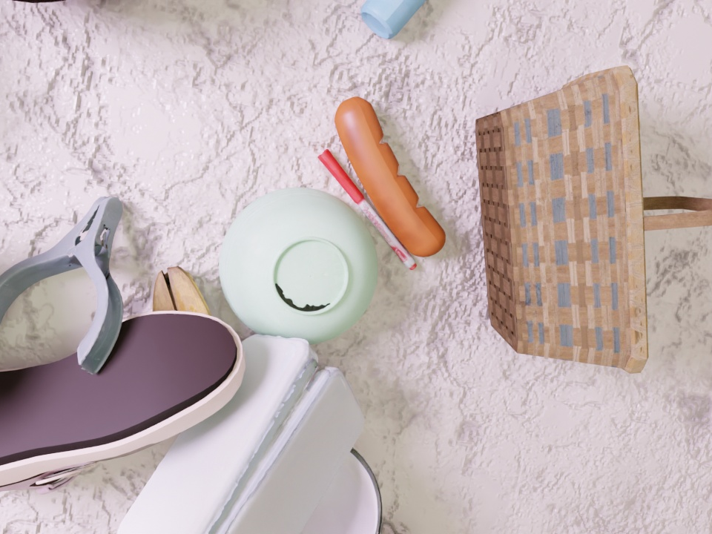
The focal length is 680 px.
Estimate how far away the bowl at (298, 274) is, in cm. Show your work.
Edge pixels: (218, 265), (378, 265)
True size ≈ 14.2 cm
Size in pixels = 378 - 218 = 160 px
Distance = focal length × true size / size in pixels = 680 × 14.2 / 160 = 60.4 cm
